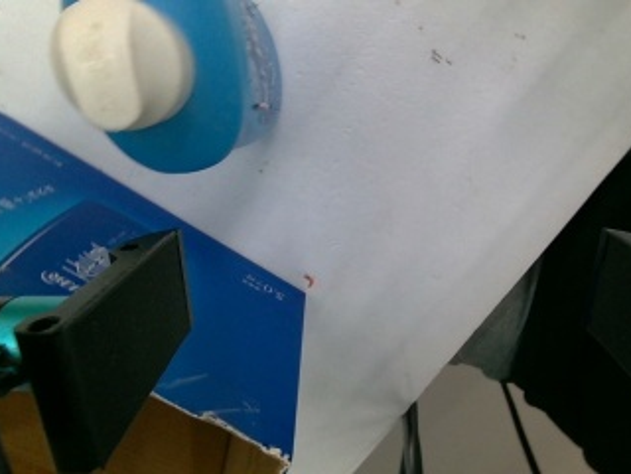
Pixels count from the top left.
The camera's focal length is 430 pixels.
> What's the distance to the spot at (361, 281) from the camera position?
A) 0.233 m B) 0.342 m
B)
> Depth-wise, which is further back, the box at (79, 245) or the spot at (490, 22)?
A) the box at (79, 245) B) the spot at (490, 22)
B)
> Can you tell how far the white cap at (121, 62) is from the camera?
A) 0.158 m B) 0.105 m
B)
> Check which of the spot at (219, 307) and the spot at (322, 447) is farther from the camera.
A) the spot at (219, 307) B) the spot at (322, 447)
B)
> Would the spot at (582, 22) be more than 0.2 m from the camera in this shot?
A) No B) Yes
B)
